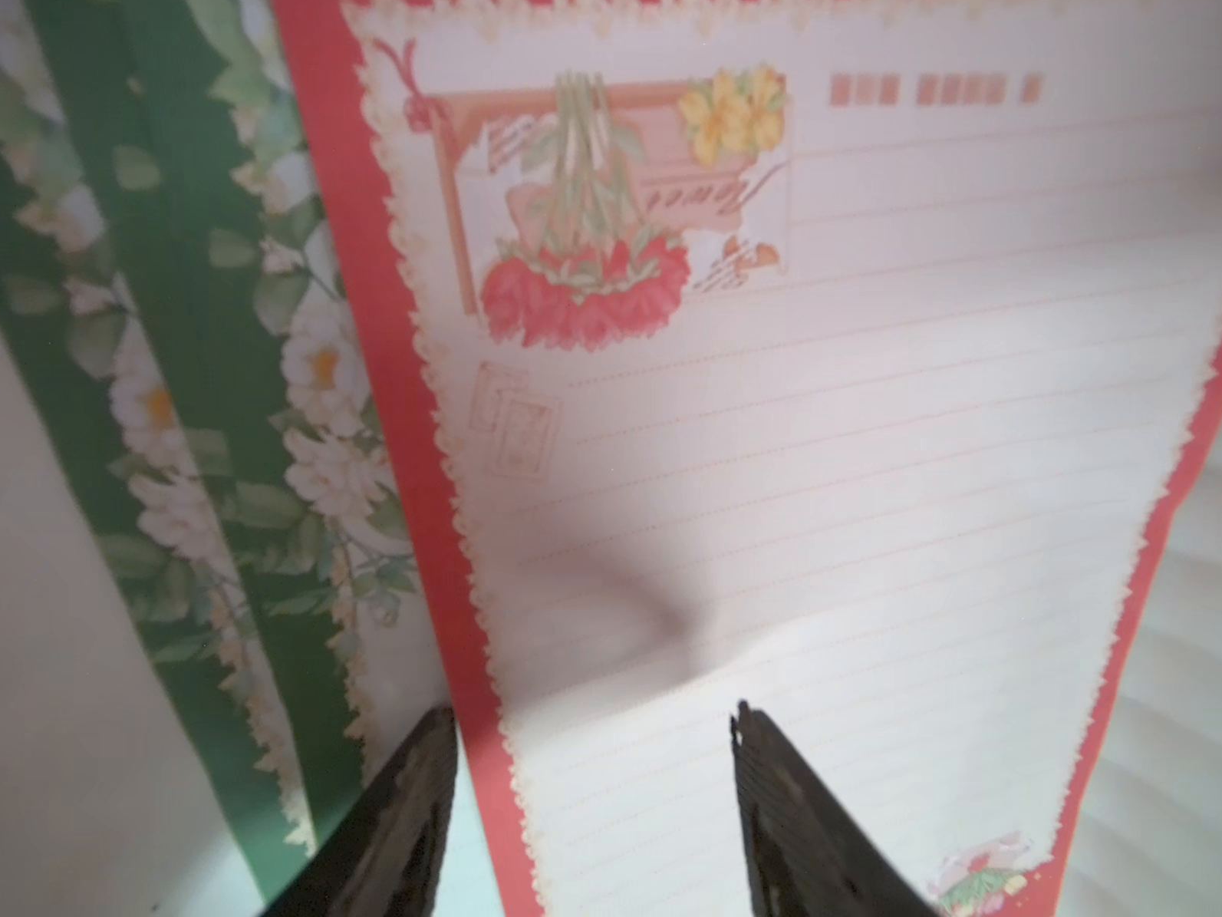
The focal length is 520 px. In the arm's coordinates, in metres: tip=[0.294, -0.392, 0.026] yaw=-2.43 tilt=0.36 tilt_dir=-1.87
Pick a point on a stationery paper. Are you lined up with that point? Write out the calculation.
Stationery paper: at (811, 285)
Going straight down, the gripper lands at: (579, 705)
Offset right in the picture ≈ 0.040 m
Offset up in the picture ≈ 0.075 m
Picture right, in the arm's axes = (cos(yaw), sin(yaw)) = (cos(-2.43), sin(-2.43)) = (-0.757, -0.653)
Picture up, in the arm's axes = (-sin(yaw), cos(yaw)) = (0.653, -0.757)
Move = offset right × picture right + offset up × picture up = 0.040 × (-0.757, -0.653) + 0.075 × (0.653, -0.757) = (0.019, -0.083) m
New position = tip + move = (0.294, -0.392) + (0.019, -0.083) = (0.313, -0.475) m
Distance to move = √(0.019² + (-0.083)²) = 0.085 m
Lined up (within 0.02 m)? 0.085 ≥ 0.02, so no
